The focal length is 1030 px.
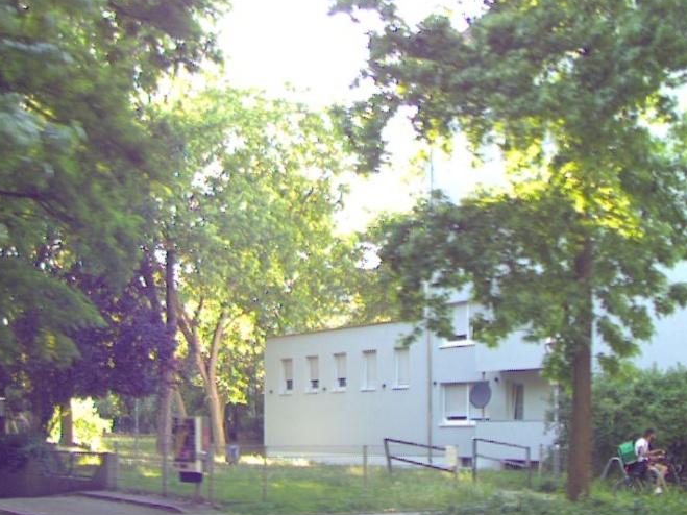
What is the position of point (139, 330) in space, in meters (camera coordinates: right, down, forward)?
(-6.00, 2.02, 29.67)

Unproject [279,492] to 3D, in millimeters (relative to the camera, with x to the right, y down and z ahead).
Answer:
(-1250, 4401, 19749)

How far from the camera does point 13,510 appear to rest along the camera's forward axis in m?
16.5

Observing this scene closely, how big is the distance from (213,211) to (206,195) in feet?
13.6

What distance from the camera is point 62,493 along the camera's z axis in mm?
20519

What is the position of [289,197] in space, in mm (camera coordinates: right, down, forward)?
(-2631, -2617, 48485)

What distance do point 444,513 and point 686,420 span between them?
12826 mm

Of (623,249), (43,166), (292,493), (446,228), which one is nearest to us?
(43,166)

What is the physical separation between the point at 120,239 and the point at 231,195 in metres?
20.2

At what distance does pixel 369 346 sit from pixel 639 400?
17557 mm

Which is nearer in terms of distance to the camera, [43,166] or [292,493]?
[43,166]

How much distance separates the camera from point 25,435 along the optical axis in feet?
90.1

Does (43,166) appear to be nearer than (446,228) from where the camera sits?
Yes

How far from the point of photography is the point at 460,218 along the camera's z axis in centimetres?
1573

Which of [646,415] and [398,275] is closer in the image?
[398,275]

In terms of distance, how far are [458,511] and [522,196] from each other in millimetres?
4514

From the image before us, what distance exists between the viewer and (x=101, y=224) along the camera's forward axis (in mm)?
19635

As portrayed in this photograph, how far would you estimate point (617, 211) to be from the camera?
15.2 m

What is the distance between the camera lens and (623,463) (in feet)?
74.8

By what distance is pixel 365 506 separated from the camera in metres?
18.7

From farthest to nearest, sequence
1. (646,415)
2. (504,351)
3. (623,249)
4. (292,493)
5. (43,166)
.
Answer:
(504,351)
(646,415)
(292,493)
(623,249)
(43,166)

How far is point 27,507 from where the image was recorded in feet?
53.9

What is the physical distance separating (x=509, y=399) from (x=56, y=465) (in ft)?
56.5
